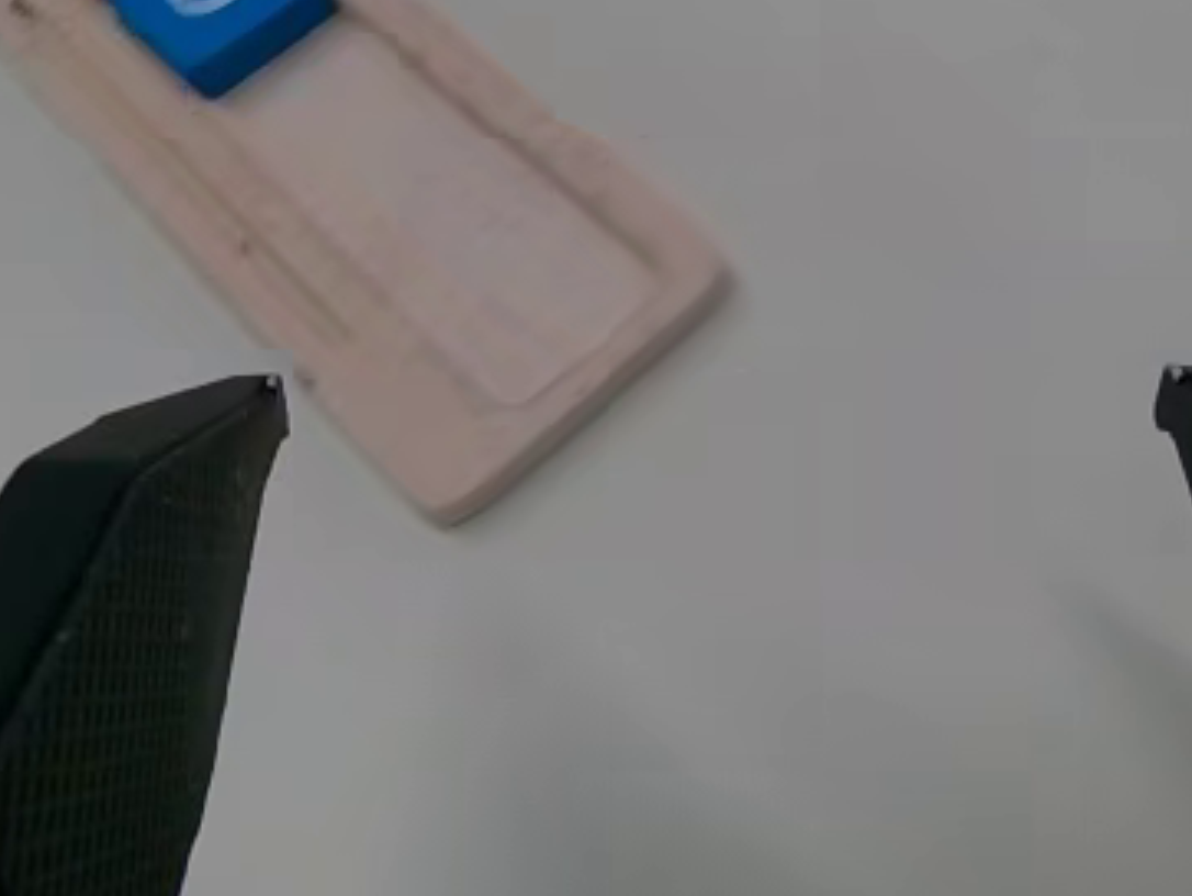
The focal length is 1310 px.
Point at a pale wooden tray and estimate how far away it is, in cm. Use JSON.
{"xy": [459, 265], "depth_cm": 20.8}
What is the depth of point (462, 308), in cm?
20.3
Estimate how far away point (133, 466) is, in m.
0.076
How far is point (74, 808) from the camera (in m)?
0.064
